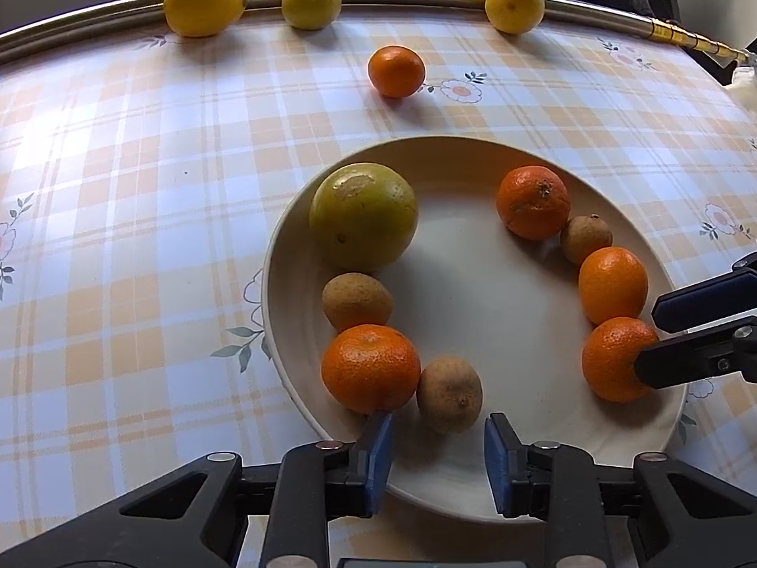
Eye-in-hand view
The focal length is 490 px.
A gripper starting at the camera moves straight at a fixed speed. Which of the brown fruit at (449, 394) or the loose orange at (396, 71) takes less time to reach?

The brown fruit.

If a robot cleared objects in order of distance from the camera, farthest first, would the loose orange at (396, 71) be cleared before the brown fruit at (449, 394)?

Yes.

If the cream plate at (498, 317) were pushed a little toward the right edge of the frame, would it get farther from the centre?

Yes.

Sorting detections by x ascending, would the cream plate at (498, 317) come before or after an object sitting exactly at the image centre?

After.

